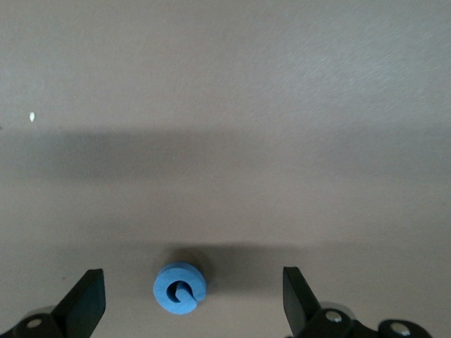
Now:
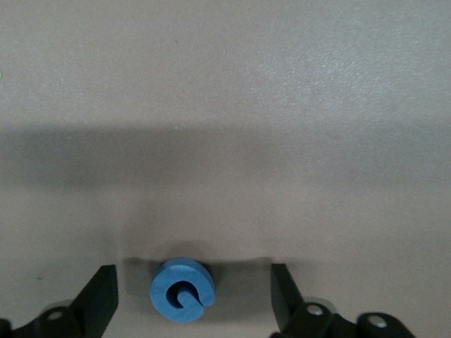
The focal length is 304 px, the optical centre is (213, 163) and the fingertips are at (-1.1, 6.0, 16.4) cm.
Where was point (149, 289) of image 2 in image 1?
[152, 285]
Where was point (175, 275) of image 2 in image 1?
[173, 276]
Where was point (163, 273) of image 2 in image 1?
[164, 274]
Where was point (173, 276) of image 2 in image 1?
[171, 277]
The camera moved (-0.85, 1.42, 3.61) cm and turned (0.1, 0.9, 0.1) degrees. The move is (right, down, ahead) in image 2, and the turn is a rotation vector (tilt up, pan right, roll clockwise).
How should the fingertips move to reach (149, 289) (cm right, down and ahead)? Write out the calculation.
Match in image 1: (152, 285)
Lens distortion: small
With the camera's turn undone = (152, 285) rotated by (-0.1, -0.9, -0.1) degrees = (147, 286)
Parallax in y = 286 - 289 = -3 px, too small to triangulate
Estimated depth ≈ 14.9 cm
Right of the camera = (x - centre x) · depth / focal length = (149 - 213) · 14.9 / 304 = -3.1 cm
Down from the camera = (y - centre y) · depth / focal length = (289 - 163) · 14.9 / 304 = 6.2 cm
Offset = (right, down, depth) - fingertips = (-3.1, 6.2, 14.9) - (-1.1, 6.0, 16.4) = (-2.0, 0.2, -1.5) cm
Between the fingers? maybe
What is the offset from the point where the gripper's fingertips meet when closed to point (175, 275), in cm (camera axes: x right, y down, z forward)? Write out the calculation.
Match in image 1: (173, 276)
Lens distortion: small
With the camera's turn undone = (173, 276) rotated by (-0.1, -0.9, -0.1) degrees = (168, 277)
Parallax in x = 168 - 175 = -7 px, too small to triangulate
Estimated depth ≈ 14.7 cm
Right of the camera = (x - centre x) · depth / focal length = (175 - 213) · 14.7 / 304 = -1.8 cm
Down from the camera = (y - centre y) · depth / focal length = (275 - 163) · 14.7 / 304 = 5.4 cm
Offset = (right, down, depth) - fingertips = (-1.8, 5.4, 14.7) - (-1.1, 6.0, 16.4) = (-0.7, -0.6, -1.7) cm
Between the fingers? yes
